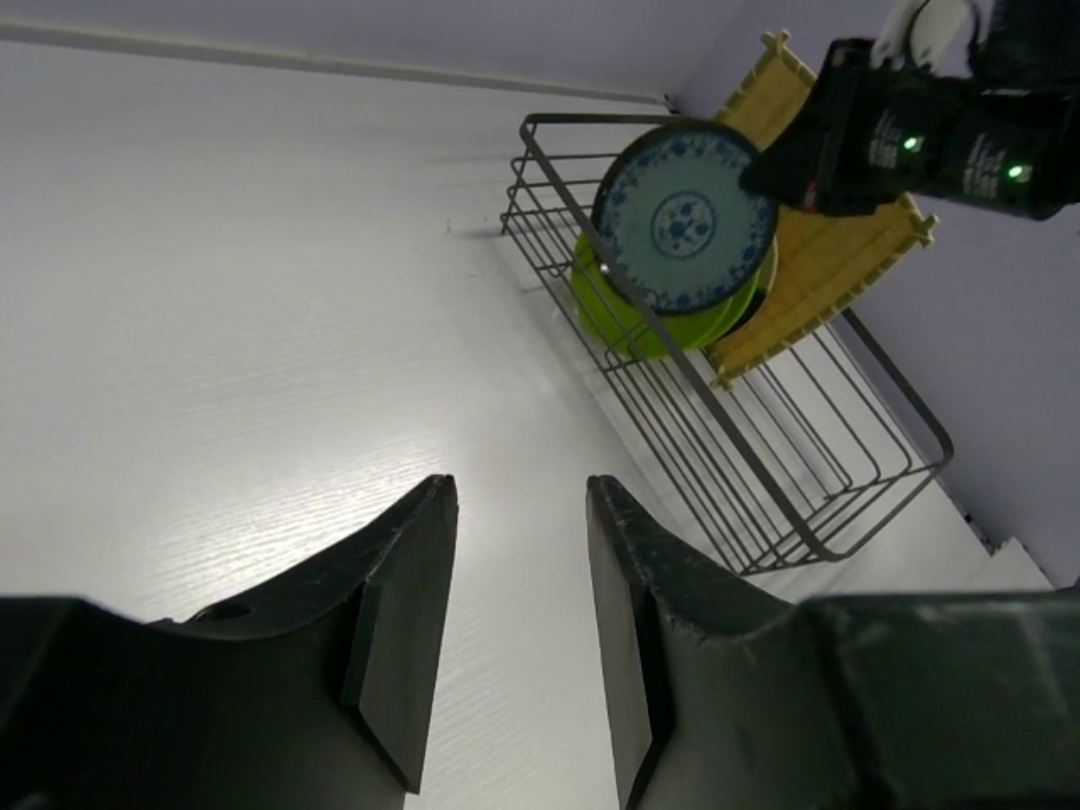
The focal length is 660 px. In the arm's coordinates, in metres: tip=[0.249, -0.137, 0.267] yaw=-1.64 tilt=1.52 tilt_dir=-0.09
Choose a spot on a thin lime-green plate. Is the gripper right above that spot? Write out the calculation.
Thin lime-green plate: pixel (604, 313)
Going straight down, the gripper lands at: (311, 707)
Offset right in the picture ≈ 0.177 m
Offset up in the picture ≈ 0.329 m
Picture right, in the arm's axes = (cos(yaw), sin(yaw)) = (cos(-1.64), sin(-1.64)) = (-0.069, -0.998)
Picture up, in the arm's axes = (-sin(yaw), cos(yaw)) = (0.998, -0.069)
Move = offset right * picture right + offset up * picture up = 0.177 * (-0.069, -0.998) + 0.329 * (0.998, -0.069) = (0.316, -0.199) m
Target = tip + move = (0.249, -0.137) + (0.316, -0.199) = (0.565, -0.336) m
Length of the move = sqrt(0.316^2 + (-0.199)^2) = 0.373 m
Lined up (within 0.02 m)? 0.373 >= 0.02, so no
